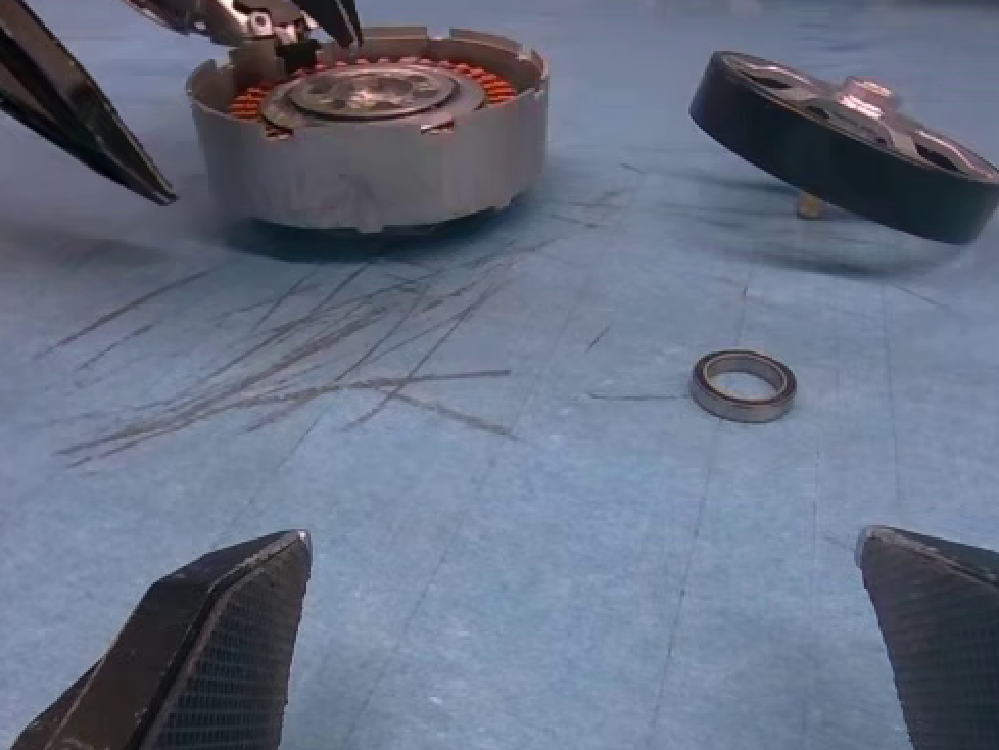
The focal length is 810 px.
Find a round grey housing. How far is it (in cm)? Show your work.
Location: (446, 162)
Endpoints: (202, 153), (547, 108)
Size in the image = √((547 − 202)² + (153 − 108)²) = 348 px
Physical size ≈ 9.1 cm
Depth = focal length × physical size ÷ size in the image = 810 × 9.1 ÷ 348 = 21.2 cm
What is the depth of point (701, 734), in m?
0.108
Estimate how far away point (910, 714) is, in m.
0.090
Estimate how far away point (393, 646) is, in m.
0.119
